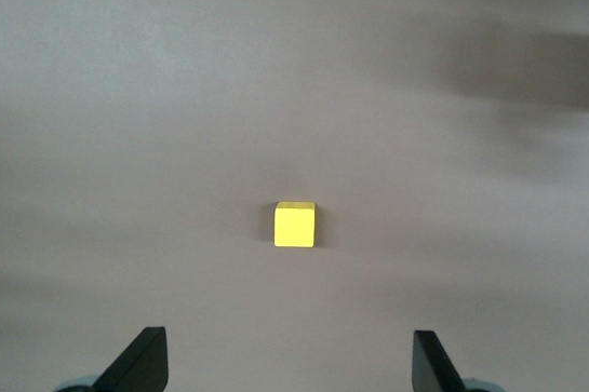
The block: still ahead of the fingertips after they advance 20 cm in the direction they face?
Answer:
yep
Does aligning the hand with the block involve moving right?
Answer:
nope
